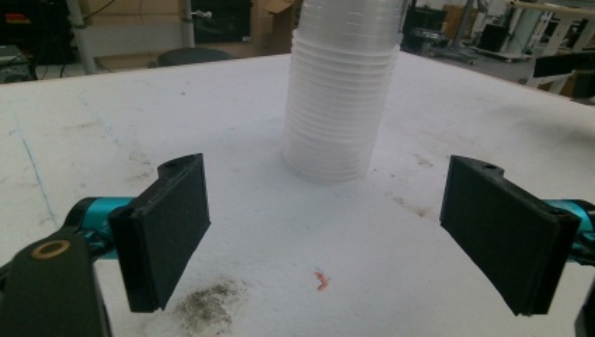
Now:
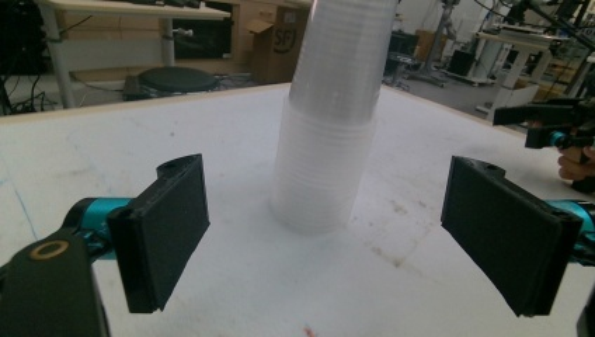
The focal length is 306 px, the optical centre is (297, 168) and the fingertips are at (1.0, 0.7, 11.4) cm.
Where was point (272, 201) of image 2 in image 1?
[284, 153]
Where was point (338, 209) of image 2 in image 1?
[355, 161]
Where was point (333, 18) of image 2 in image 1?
out of view
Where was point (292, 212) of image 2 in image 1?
[305, 164]
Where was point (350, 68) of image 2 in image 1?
out of view
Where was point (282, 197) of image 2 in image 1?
[294, 149]
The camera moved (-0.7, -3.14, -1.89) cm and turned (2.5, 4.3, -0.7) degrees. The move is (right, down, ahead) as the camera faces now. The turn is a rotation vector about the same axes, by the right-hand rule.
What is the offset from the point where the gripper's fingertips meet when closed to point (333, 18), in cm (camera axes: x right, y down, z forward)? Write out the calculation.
Match in image 1: out of view, so can't triangulate
Depth by eye ≈ 17.5 cm
Right of the camera = (x - centre x) × depth / focal length = (333 - 297) × 17.5 / 306 = 2.1 cm
Down from the camera = (y - centre y) × depth / focal length = (18 - 168) × 17.5 / 306 = -8.6 cm
From the fingertips = (right, down, depth) - fingertips = (2.1, -8.6, 17.5) - (1.0, 0.7, 11.4) = (1.1, -9.3, 6.1) cm
Between the fingers? no
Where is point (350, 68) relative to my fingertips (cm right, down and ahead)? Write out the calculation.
Match in image 1: out of view, so can't triangulate
Depth by eye ≈ 18.4 cm
Right of the camera = (x - centre x) × depth / focal length = (350 - 297) × 18.4 / 306 = 3.2 cm
Down from the camera = (y - centre y) × depth / focal length = (68 - 168) × 18.4 / 306 = -6.0 cm
From the fingertips = (right, down, depth) - fingertips = (3.2, -6.0, 18.4) - (1.0, 0.7, 11.4) = (2.2, -6.7, 7.0) cm
Between the fingers? no
